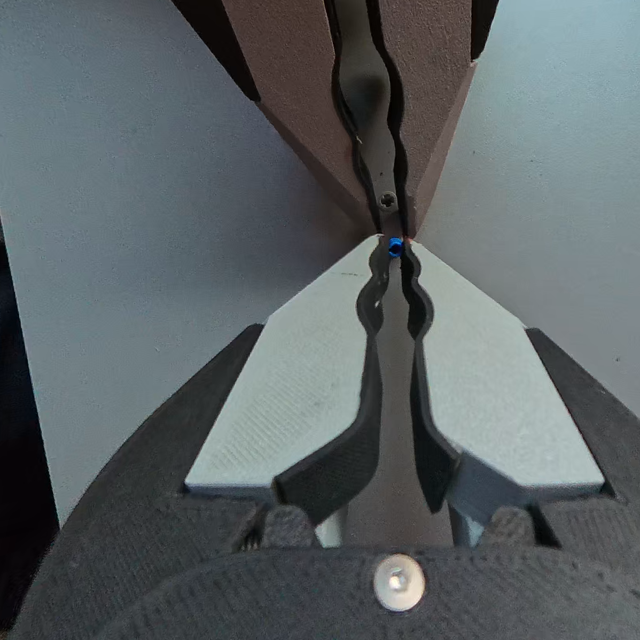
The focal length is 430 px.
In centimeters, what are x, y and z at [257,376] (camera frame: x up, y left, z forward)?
(-1.0, 1.1, 8.7)

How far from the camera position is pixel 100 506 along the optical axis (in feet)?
0.231

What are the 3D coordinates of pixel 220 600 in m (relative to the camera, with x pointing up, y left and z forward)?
(-0.031, 0.010, 0.053)

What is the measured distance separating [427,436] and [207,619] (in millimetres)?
38

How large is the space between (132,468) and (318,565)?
0.115 ft

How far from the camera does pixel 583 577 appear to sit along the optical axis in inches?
1.89

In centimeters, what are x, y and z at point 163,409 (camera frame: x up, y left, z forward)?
(-1.5, 2.6, 8.4)

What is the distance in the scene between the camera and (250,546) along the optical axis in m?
0.064

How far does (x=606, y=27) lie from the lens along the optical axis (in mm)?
140

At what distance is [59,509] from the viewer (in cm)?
19.8

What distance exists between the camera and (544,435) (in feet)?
0.223

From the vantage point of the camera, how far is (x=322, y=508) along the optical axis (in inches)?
2.90

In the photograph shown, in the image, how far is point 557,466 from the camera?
2.49 inches

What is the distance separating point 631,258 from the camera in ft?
0.457
